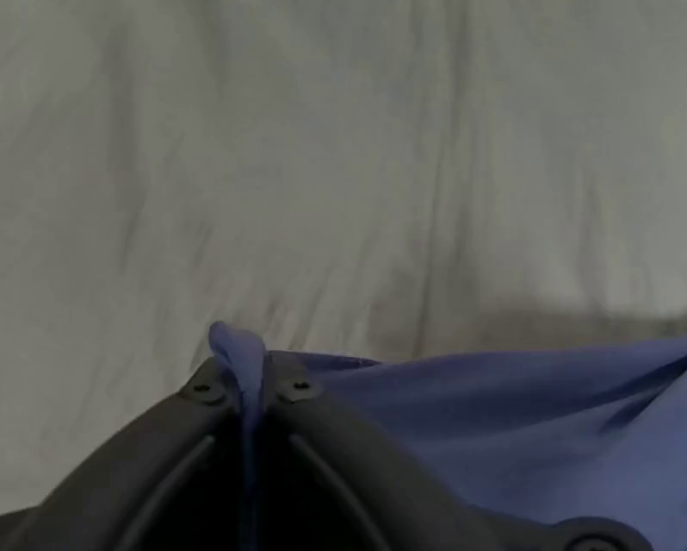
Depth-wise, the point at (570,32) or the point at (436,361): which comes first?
The point at (436,361)
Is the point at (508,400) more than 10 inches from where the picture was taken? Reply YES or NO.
NO
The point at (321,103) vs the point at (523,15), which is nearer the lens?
The point at (321,103)
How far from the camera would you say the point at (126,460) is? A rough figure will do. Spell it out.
Three inches
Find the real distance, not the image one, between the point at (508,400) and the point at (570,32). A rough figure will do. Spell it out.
Ten inches
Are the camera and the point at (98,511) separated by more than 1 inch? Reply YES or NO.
YES
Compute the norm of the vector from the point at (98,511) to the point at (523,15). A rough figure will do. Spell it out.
Thirteen inches
